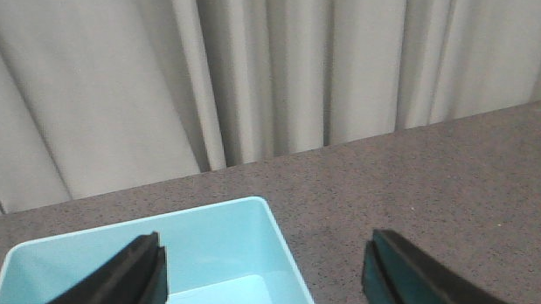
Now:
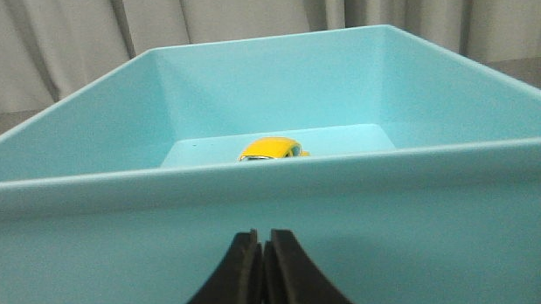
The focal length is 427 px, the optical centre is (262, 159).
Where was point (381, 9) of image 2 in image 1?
[254, 106]
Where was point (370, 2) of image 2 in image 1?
[243, 99]
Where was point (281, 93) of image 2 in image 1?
hidden
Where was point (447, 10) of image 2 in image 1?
[314, 103]
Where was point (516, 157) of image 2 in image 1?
out of view
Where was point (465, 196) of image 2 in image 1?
out of view
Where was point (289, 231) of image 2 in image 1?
out of view
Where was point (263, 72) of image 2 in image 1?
hidden
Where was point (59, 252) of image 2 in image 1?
out of view
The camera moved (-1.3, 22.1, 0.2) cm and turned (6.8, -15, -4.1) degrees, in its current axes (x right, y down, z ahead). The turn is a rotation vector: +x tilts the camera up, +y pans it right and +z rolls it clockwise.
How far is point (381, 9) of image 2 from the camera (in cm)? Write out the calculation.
Same point in image 1: (254, 106)
Lens distortion: small
Without the rotation = (254, 106) rotated by (-6.8, 15, 4.1) degrees = (370, 160)
Parallax in y = 160 − 9 = 151 px
Pixels from centre = 160 − 159 = 1 px
Depth = (focal length × move down − pixels from centre × move ahead) / parallax = (427 × 22.1 − 1 × 0.2) / 151 = (9436.7 − 0.2) / 151 = 9436.5 / 151 = 62.5 cm
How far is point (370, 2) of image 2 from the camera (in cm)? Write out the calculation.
Same point in image 1: (243, 99)
Lens distortion: small
Without the rotation = (243, 99) rotated by (-6.8, 15, 4.1) degrees = (359, 152)
Parallax in y = 152 − 2 = 150 px
Pixels from centre = 152 − 159 = -7 px
Depth = (focal length × move down − pixels from centre × move ahead) / parallax = (427 × 22.1 − (-7) × 0.2) / 150 = (9436.7 − (-1.4)) / 150 = 9438.1 / 150 = 62.9 cm
